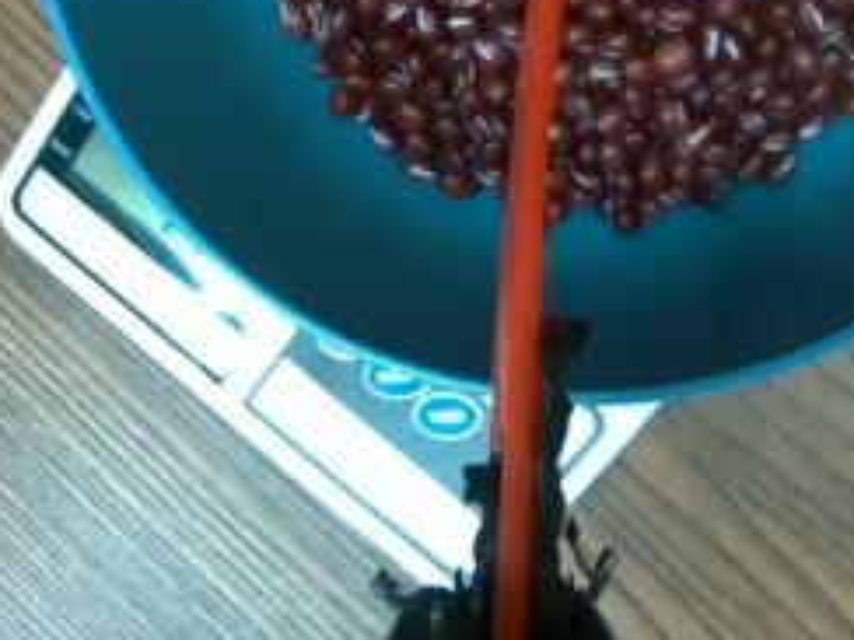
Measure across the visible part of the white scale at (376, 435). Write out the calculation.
Actual size ~ 13.2 cm
Edges: (21, 144), (461, 496)
Apparent size = sqrt((461 - 21)**2 + (496 - 144)**2) = 563 px
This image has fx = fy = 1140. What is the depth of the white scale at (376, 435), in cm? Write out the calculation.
Depth = focal length * actual size / apparent size = 1140 * 13.2 / 563 = 26.7 cm
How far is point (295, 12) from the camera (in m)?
0.22
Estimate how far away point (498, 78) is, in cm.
21.1
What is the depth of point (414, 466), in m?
0.26
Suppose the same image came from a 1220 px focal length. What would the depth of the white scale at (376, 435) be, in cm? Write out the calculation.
Depth = focal length * actual size / apparent size = 1220 * 13.2 / 563 = 28.6 cm
